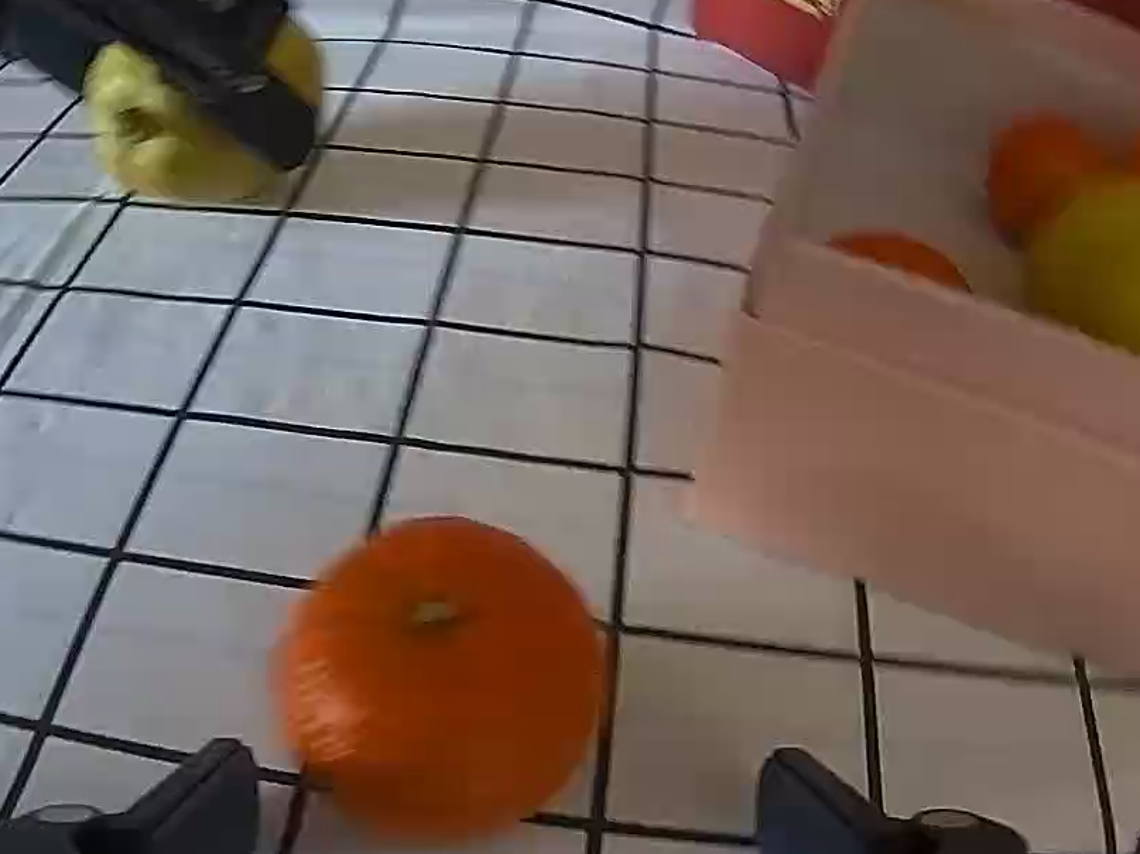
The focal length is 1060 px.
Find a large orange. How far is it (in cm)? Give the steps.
Position in the image: (440, 662)
Opposite edges: (335, 796), (551, 563)
Size in pixels = sqrt((551 - 335)**2 + (796 - 563)**2) = 318 px
Real size ~ 4.4 cm
Distance from the camera = focal length * real size / size in pixels = 1060 * 4.4 / 318 = 14.7 cm
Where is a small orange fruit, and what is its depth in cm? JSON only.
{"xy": [1044, 160], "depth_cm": 25.6}
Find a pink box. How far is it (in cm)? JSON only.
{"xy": [1005, 472], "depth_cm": 16.3}
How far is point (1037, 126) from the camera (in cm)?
26.3
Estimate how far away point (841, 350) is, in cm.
16.1
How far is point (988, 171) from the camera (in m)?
0.280
